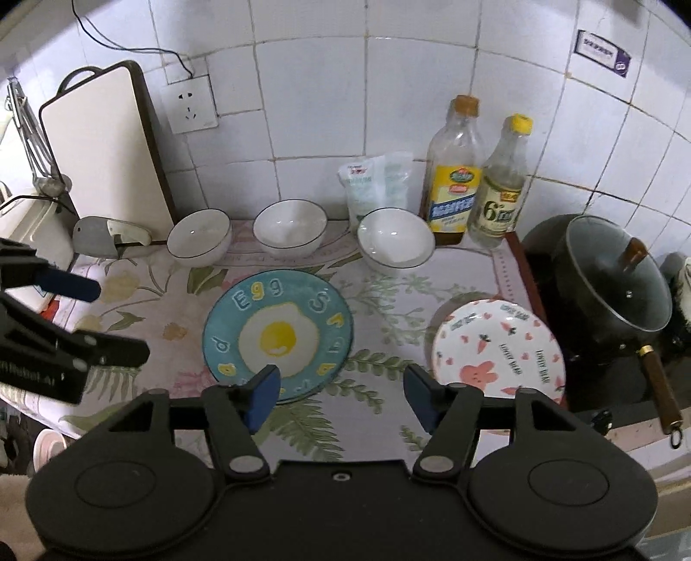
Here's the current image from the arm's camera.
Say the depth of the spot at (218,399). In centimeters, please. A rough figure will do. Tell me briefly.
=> The spot at (218,399) sits 9 cm from the camera.
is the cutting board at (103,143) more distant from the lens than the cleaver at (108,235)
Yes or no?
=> no
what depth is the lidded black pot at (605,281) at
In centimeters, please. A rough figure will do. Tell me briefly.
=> The lidded black pot at (605,281) sits 46 cm from the camera.
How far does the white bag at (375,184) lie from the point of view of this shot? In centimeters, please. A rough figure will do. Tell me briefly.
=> The camera sees the white bag at (375,184) at a depth of 48 cm.
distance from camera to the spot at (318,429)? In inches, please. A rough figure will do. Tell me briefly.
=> From where the picture was taken, the spot at (318,429) is about 15 in away.
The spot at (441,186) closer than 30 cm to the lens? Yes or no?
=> no
